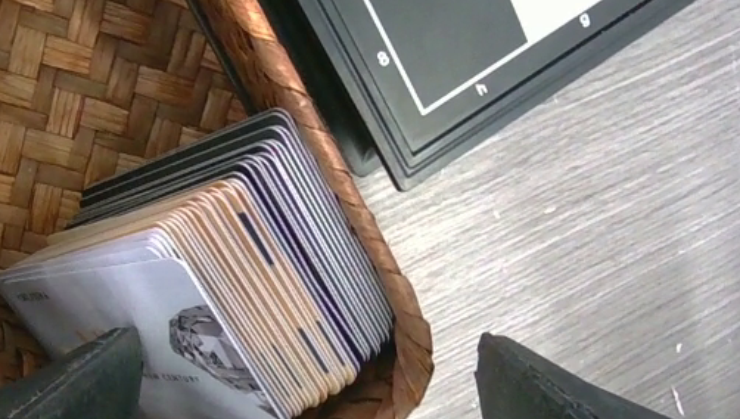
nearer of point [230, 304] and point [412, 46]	Point [230, 304]
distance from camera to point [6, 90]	16.8 cm
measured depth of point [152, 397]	15.1 cm
